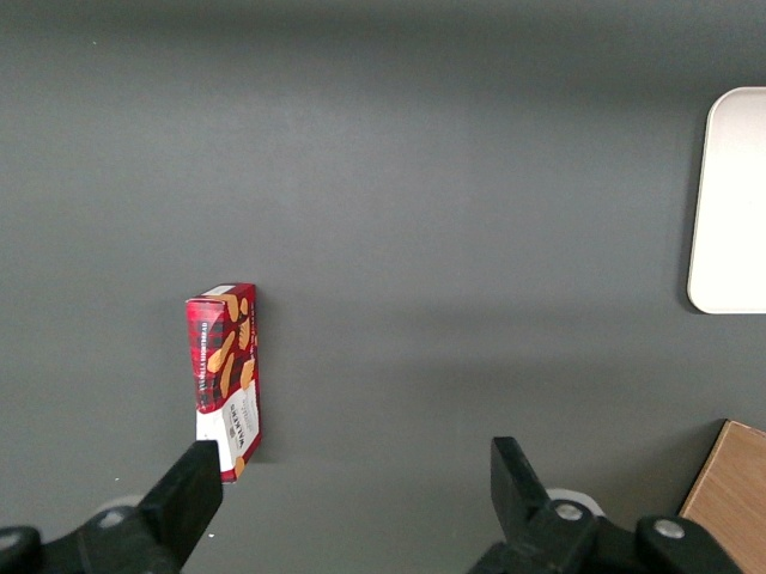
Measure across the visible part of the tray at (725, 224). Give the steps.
Real span ≈ 25.3 cm
Edge pixels: (725, 93), (725, 313)
Span in the image = 313 − 93 = 220 px
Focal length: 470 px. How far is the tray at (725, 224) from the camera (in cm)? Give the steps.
Distance from the camera = focal length × real span ÷ span in the image = 470 × 25.3 ÷ 220 = 54.0 cm
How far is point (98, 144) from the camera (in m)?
0.517
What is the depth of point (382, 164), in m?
0.524
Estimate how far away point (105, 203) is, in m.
0.526
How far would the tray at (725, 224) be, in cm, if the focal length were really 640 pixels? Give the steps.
Distance from the camera = focal length × real span ÷ span in the image = 640 × 25.3 ÷ 220 = 73.6 cm
